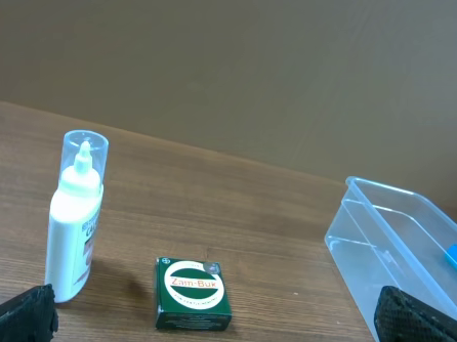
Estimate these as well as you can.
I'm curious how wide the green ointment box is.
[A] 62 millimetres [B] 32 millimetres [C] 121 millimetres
[A]

